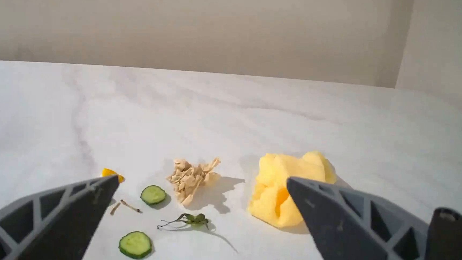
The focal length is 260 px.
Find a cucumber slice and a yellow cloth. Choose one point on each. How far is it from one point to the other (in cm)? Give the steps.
Cucumber slice: at (135, 245), depth ≈ 22.5 cm
Yellow cloth: at (270, 205), depth ≈ 26.9 cm
Offset in the image plane ≈ 13.4 cm
Depth offset = 26.9 − 22.5 = 4.4 cm
Total distance = √(offset in the image plane² + depth offset²) = √(13.4² + 4.4²) = 14.1 cm
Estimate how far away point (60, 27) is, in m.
0.994
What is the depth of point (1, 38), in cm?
100.4
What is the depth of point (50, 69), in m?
0.810
